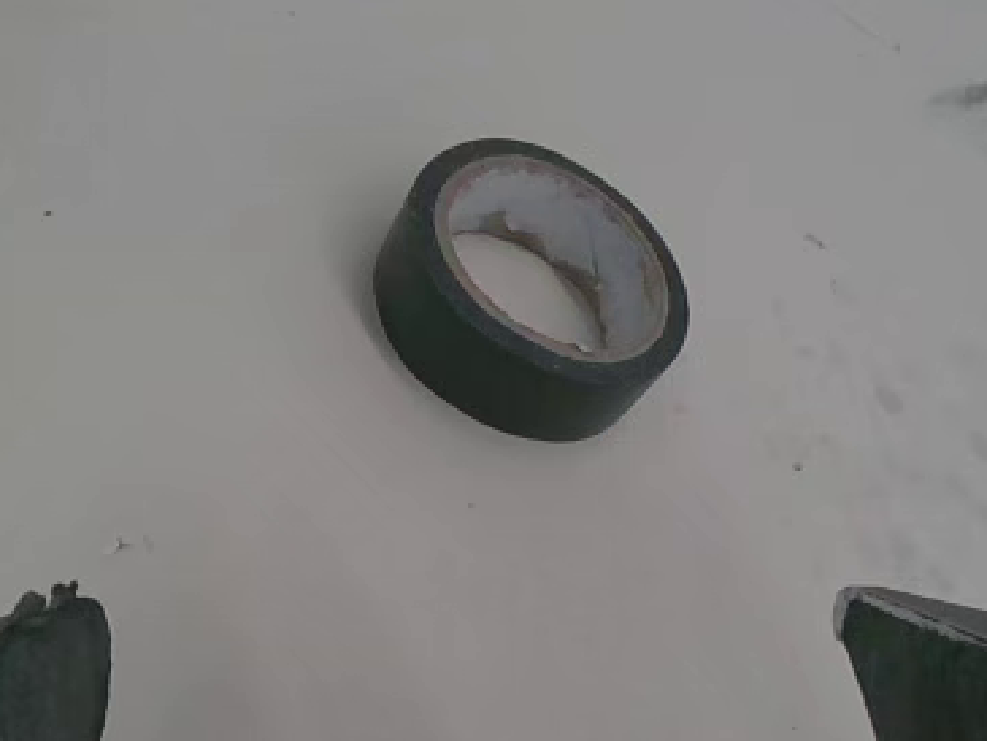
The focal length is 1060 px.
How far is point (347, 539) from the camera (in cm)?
15.2
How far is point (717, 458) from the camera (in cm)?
19.2
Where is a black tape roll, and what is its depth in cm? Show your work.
Location: (525, 382)
Opposite edges: (393, 224), (669, 362)
Size in pixels = √((669 − 393)² + (362 − 224)²) = 309 px
Physical size ≈ 5.0 cm
Distance from the camera = focal length × physical size ÷ size in pixels = 1060 × 5.0 ÷ 309 = 17.2 cm
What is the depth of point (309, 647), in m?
0.14
